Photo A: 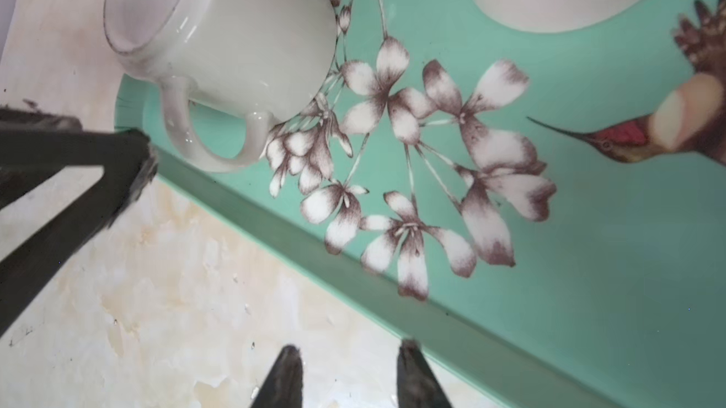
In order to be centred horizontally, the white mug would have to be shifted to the right.
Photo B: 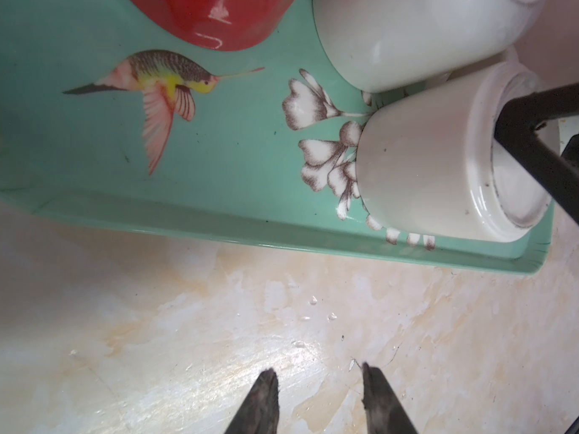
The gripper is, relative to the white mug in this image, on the left.
